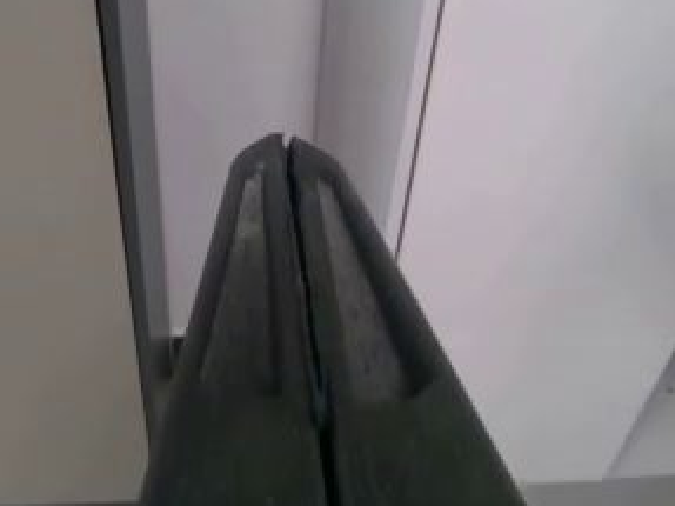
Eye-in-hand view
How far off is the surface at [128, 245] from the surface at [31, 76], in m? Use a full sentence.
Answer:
The distance of the surface at [31, 76] from the surface at [128, 245] is about 0.143 metres.
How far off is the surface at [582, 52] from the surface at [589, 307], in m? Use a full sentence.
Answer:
The distance of the surface at [589, 307] from the surface at [582, 52] is about 0.246 metres.
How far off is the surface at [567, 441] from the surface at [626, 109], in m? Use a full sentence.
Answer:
The distance of the surface at [626, 109] from the surface at [567, 441] is about 0.391 metres.
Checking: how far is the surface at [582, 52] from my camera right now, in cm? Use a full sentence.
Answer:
The camera sees the surface at [582, 52] at a depth of 49.4 centimetres.
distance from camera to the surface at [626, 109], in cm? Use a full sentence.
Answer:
Along the camera's viewing axis, the surface at [626, 109] is 53.2 centimetres out.
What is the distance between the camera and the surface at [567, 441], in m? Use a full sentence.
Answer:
The range from the camera to the surface at [567, 441] is 0.807 metres.
